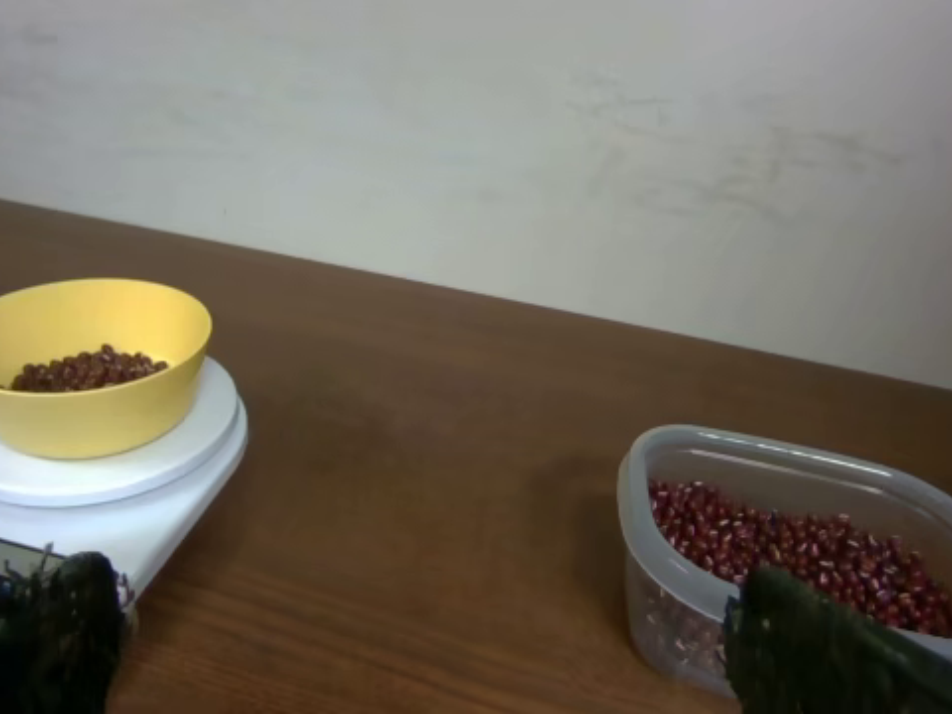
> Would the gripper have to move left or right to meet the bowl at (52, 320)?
left
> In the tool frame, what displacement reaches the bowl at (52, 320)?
Left by 213 mm, down by 59 mm and forward by 259 mm
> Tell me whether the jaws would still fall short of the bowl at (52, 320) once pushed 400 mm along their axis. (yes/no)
No
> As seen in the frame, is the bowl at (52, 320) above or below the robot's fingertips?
Above
